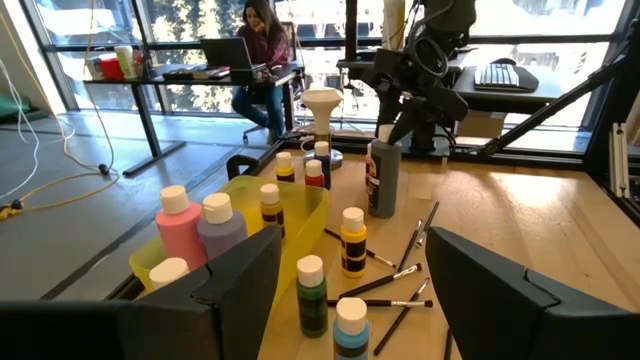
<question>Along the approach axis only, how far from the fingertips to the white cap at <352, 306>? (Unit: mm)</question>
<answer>Moving straight along its axis, the tool tip reaches the level of the white cap at <352, 306> after 136 millimetres.</answer>
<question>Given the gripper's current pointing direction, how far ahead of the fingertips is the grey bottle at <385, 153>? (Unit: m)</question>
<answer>Ignoring sideways offset, the grey bottle at <385, 153> is ahead of the fingertips along the approach axis by 0.408 metres.</answer>
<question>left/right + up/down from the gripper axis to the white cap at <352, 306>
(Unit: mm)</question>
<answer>To center the white cap at <352, 306> on the tool axis, the gripper moves 16 millimetres right and 146 millimetres down.</answer>
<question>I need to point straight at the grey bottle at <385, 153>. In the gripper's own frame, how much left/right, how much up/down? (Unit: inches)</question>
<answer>To center the grey bottle at <385, 153> on the tool axis, the gripper moves 3.5 inches right and 3.0 inches down.</answer>
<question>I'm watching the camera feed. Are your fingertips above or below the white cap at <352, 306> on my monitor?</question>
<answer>The fingertips appear above the white cap at <352, 306> in the frame.</answer>
